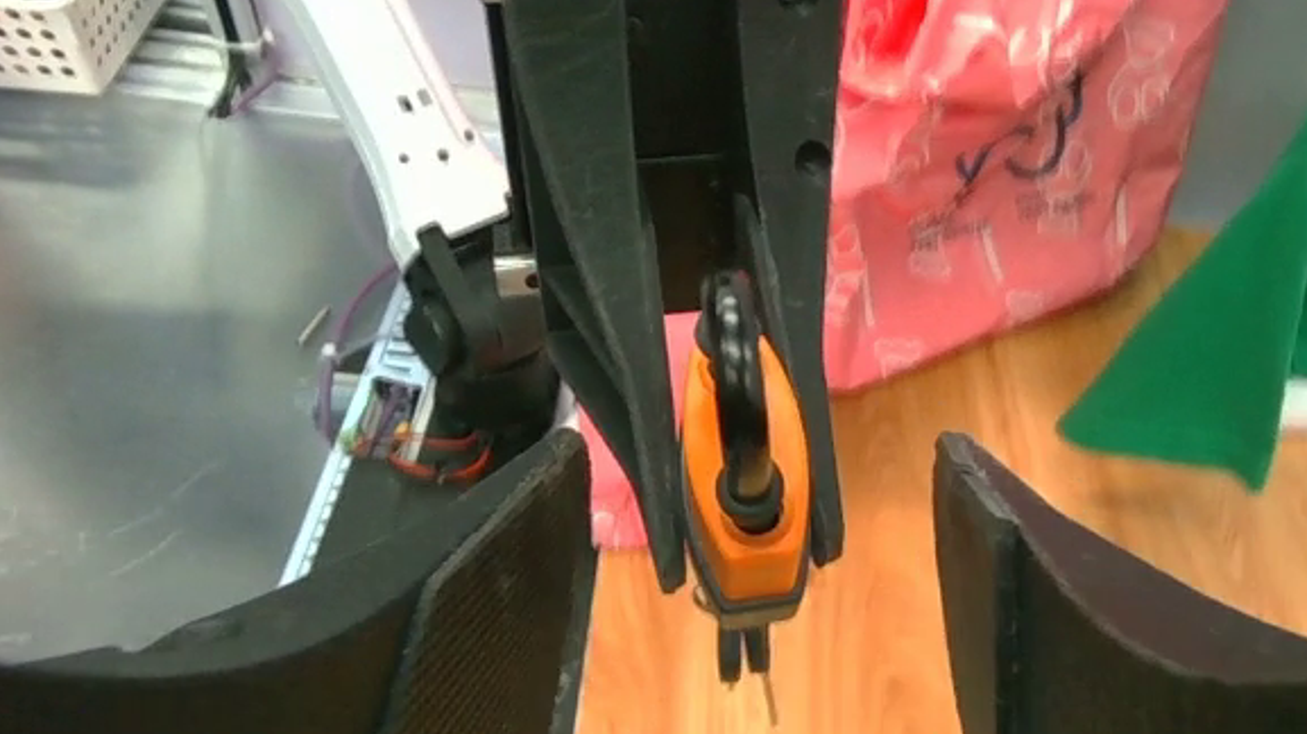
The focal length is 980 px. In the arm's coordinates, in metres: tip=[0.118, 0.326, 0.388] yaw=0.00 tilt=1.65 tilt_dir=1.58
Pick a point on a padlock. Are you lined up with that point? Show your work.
Padlock: at (739, 481)
Where the gripper would land if it went straight down: (763, 455)
Gap right in the picture ≈ -0.003 m
Gap up in the picture ≈ -0.002 m
Picture right, in the arm's axes = (cos(yaw), sin(yaw)) = (cos(0.00), sin(0.00)) = (1.000, 0.000)
Picture up, in the arm's axes = (-sin(yaw), cos(yaw)) = (0.000, 1.000)
Move = gap right × picture right + gap up × picture up = -0.003 × (1.000, 0.000) + (-0.002) × (0.000, 1.000) = (-0.003, -0.002) m
Target = tip + move = (0.118, 0.326) + (-0.003, -0.002) = (0.115, 0.324) m
Length of the move = √((-0.003)² + (-0.002)²) = 0.004 m
Lined up (within 0.02 m)? 0.004 < 0.02, so yes
